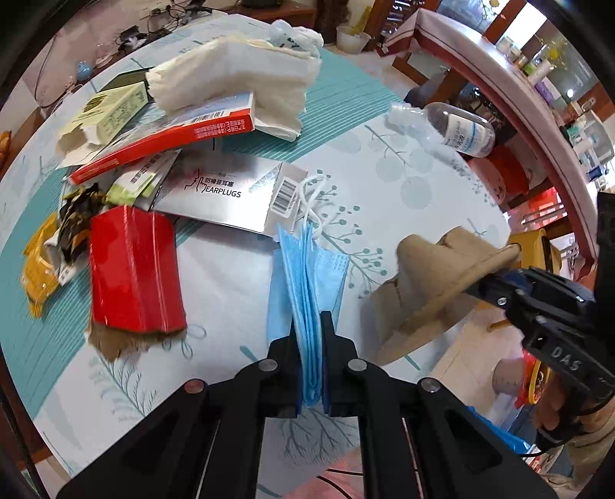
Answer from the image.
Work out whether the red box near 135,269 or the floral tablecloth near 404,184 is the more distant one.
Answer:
floral tablecloth
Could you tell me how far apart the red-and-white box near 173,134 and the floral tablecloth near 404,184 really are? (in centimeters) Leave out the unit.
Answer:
18.6
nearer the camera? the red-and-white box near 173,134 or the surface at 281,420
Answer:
red-and-white box near 173,134
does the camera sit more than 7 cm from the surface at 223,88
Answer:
Yes.
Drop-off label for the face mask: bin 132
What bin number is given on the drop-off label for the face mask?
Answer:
The label gives bin 132.
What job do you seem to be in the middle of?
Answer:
I seem to be clearing or sorting clutter on a table, with a blue face mask at my gripper's jaws.
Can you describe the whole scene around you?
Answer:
A table with a plant-patterned white and teal cloth holds a pile of small boxes, wrappers and crumpled paper, along with a clear bottle. A blue face mask is at the jaws of one black gripper, and a second black gripper on the right is at a piece of brown paper or card. Behind the table is a cluttered room with another table covered by a pinkish cloth.
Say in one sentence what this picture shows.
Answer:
It shows two black grippers working over a cluttered table, one at a blue face mask and the other at a piece of brown paper or card.
